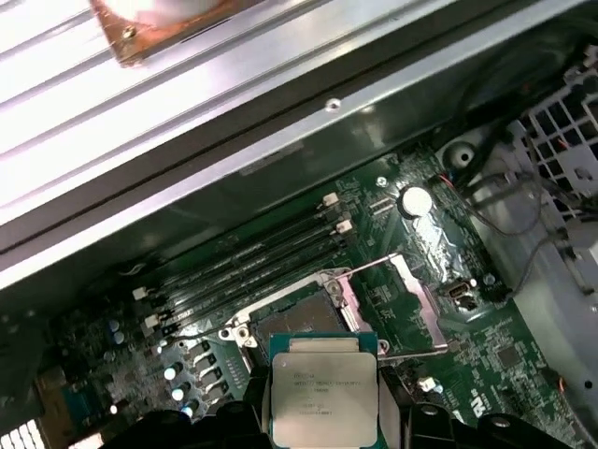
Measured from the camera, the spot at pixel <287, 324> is 25.5 cm away.
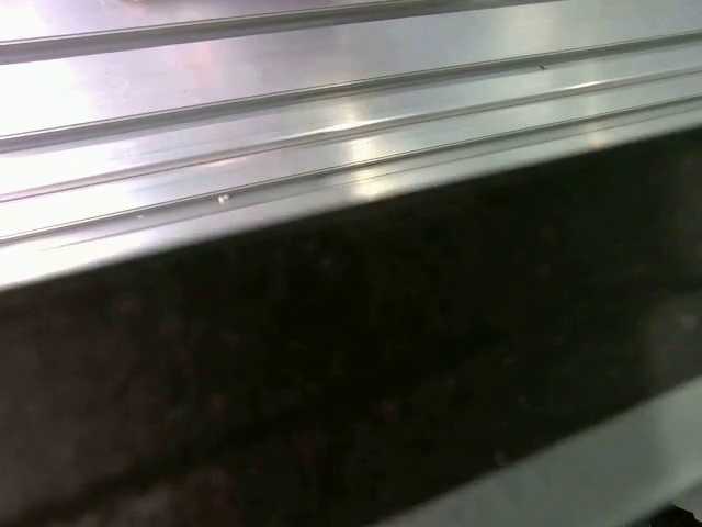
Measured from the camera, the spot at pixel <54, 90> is 17.5 cm away.
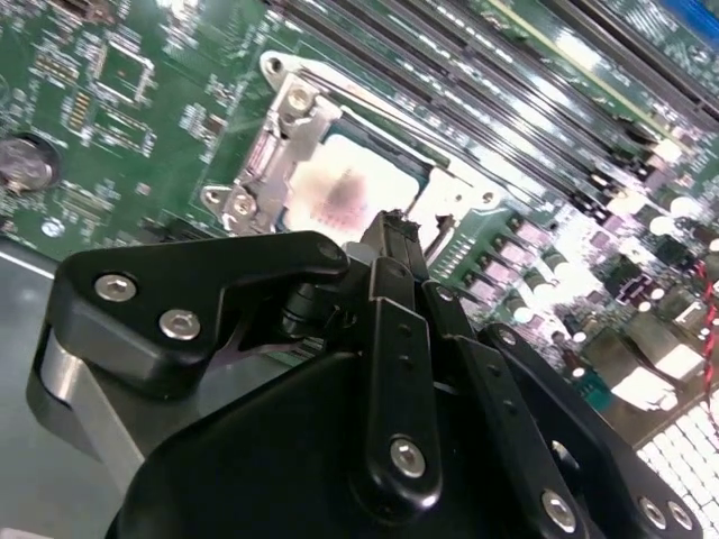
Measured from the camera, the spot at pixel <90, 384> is 7.2 cm away.
